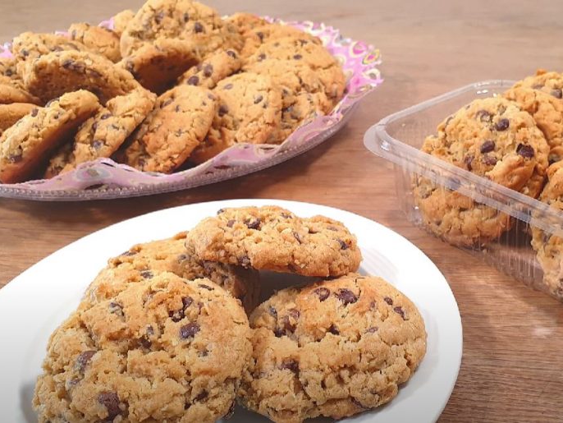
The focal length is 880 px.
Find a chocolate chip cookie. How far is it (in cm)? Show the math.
Location: (175, 264)
Edges: (102, 269), (258, 274)
Apparent size = √((258 − 102)² + (274 − 269)²) = 156 px
Actual size ≈ 6.8 cm
Depth = focal length × actual size / apparent size = 880 × 6.8 / 156 = 38.4 cm
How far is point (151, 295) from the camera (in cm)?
35.2
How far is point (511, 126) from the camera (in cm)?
44.6
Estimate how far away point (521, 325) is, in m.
0.423
